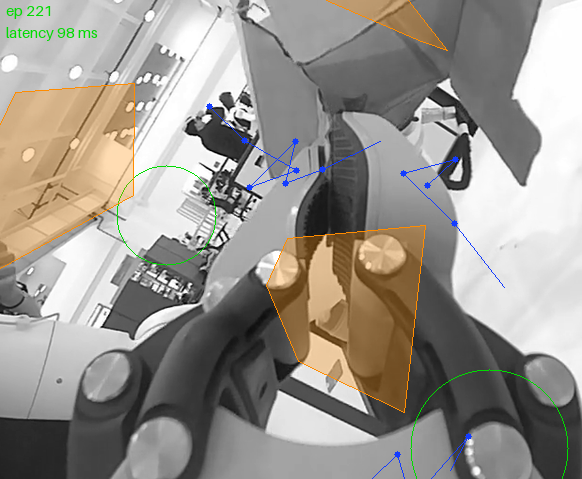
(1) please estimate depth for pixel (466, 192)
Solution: 0.613 m
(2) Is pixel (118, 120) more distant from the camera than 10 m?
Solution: nope
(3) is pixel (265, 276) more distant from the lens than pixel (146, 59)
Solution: nope
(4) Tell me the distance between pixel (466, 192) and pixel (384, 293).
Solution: 0.581 m
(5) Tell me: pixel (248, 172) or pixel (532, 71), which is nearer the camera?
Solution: pixel (532, 71)
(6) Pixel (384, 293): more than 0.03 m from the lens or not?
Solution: yep
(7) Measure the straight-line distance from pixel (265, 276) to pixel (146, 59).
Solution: 6.641 m
